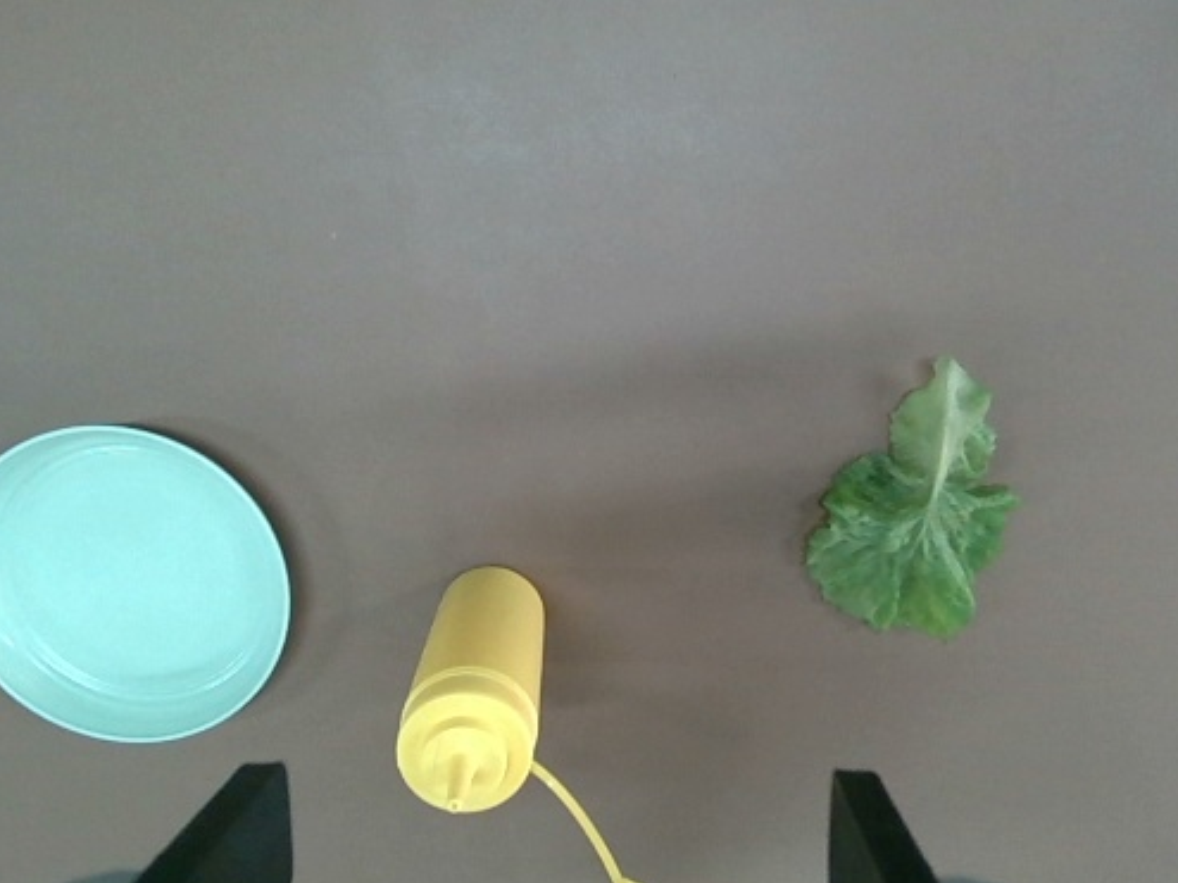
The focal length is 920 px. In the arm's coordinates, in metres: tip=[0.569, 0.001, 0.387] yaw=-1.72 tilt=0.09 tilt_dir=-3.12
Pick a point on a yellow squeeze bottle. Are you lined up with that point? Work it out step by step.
Yellow squeeze bottle: pixel (467, 739)
Spot straight below the gripper: (593, 423)
Gap right in the picture ≈ -0.055 m
Gap up in the picture ≈ -0.110 m
Picture right, in the arm's axes = (cos(yaw), sin(yaw)) = (cos(-1.72), sin(-1.72)) = (-0.149, -0.989)
Picture up, in the arm's axes = (-sin(yaw), cos(yaw)) = (0.989, -0.149)
Move = gap right × picture right + gap up × picture up = -0.055 × (-0.149, -0.989) + (-0.110) × (0.989, -0.149) = (-0.101, 0.071) m
Target = tip + move = (0.569, 0.001) + (-0.101, 0.071) = (0.468, 0.072) m
Length of the move = √((-0.101)² + 0.071²) = 0.123 m
Lined up (within 0.02 m)? 0.123 ≥ 0.02, so no
